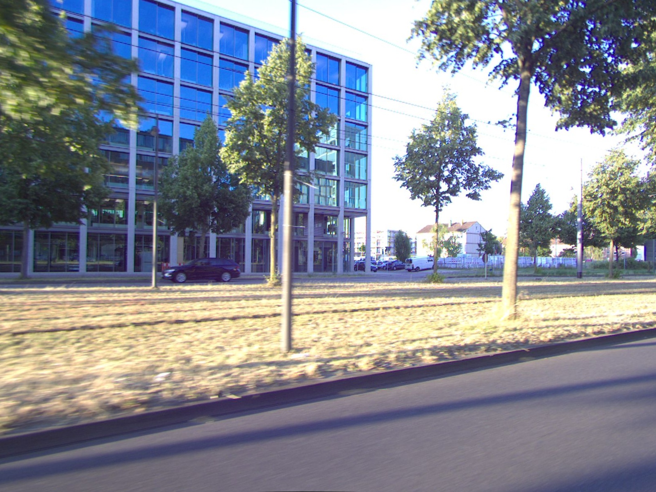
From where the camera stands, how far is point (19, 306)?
8.85 metres

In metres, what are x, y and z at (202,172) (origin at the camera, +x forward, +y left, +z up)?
(27.08, 8.55, 4.81)

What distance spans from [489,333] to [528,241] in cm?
4840

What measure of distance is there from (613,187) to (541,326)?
31405 mm

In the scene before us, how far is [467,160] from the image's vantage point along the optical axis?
2356 centimetres

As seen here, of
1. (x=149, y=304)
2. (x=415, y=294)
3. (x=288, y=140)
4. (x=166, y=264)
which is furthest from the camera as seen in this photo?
(x=166, y=264)

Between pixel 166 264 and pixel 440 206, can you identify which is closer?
pixel 440 206

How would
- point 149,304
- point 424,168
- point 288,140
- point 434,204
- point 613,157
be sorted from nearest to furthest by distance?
1. point 288,140
2. point 149,304
3. point 424,168
4. point 434,204
5. point 613,157

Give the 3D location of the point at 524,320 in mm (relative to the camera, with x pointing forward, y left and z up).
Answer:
(7556, -3594, -1314)

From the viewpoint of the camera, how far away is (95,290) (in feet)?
42.5

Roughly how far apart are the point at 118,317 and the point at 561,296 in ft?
43.8

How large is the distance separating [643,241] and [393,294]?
65.6m

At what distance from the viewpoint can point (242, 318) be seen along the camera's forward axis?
26.3 feet

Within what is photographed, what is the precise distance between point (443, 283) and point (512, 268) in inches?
430

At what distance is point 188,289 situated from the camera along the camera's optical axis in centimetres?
1431

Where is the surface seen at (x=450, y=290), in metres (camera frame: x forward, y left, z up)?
(15.17, -4.53, -1.57)

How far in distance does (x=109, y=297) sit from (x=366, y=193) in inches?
1625

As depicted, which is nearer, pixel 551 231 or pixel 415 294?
pixel 415 294

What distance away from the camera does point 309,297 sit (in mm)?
11646

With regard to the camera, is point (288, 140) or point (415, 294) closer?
point (288, 140)

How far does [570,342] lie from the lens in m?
6.84

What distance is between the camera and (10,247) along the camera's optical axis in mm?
32156

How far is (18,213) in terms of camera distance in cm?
2178
